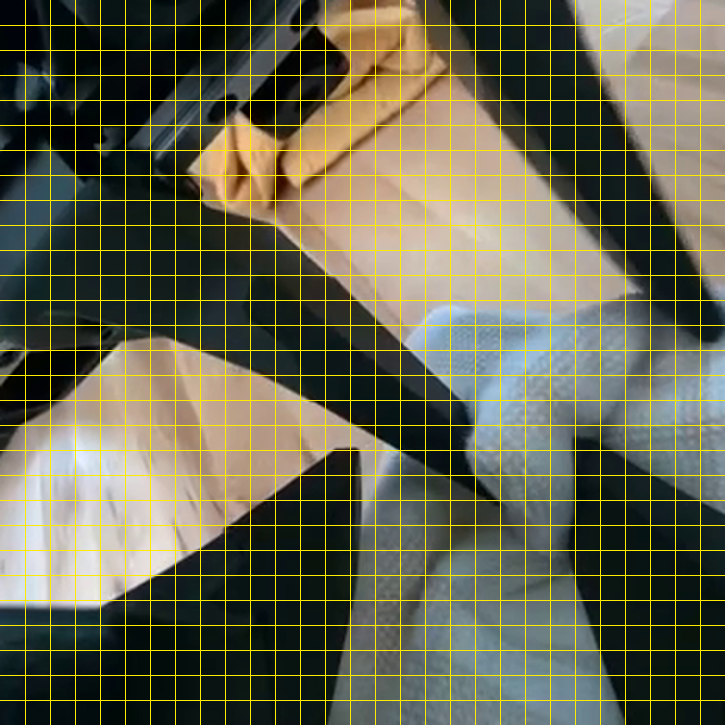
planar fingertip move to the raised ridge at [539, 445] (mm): right: 10 / up: 8
